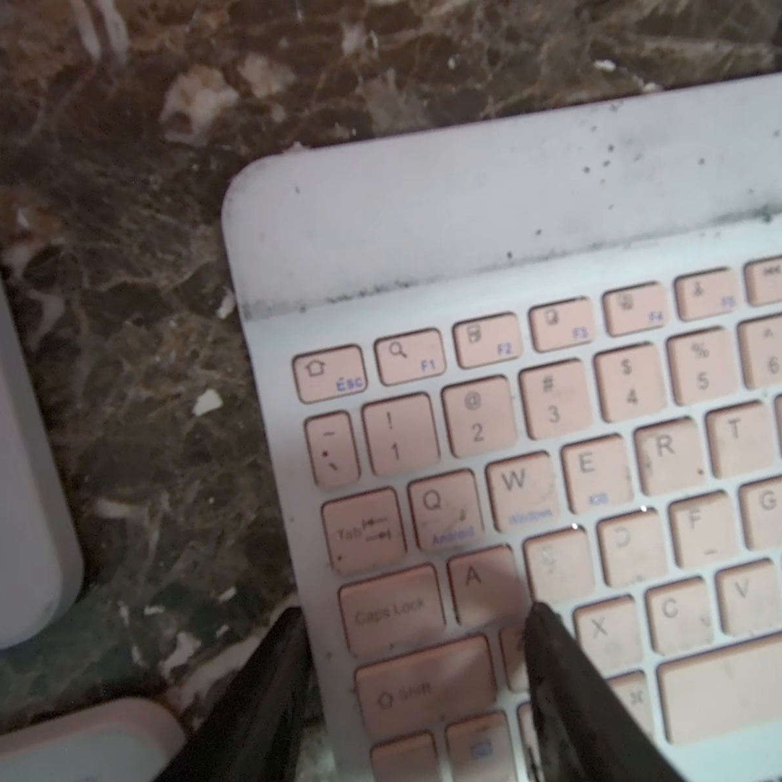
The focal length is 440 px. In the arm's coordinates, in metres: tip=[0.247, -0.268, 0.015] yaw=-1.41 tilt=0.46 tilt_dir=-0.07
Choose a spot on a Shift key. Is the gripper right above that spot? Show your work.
Shift key: pixel (434, 685)
Spot straight below the gripper: (415, 629)
Gap right in the image ≈ 0.004 m
Gap up in the image ≈ -0.008 m
Image right, in the arm's axes = (cos(yaw), sin(yaw)) = (cos(-1.41), sin(-1.41)) = (0.160, -0.987)
Image up, in the arm's axes = (-sin(yaw), cos(yaw)) = (0.987, 0.160)
Move = gap right × image right + gap up × image up = 0.004 × (0.160, -0.987) + (-0.008) × (0.987, 0.160) = (-0.007, -0.005) m
Goal = tip + move = (0.247, -0.268) + (-0.007, -0.005) = (0.240, -0.273) m
Distance to move = √((-0.007)² + (-0.005)²) = 0.009 m
Lined up (within 0.02 m)? 0.009 < 0.02, so yes
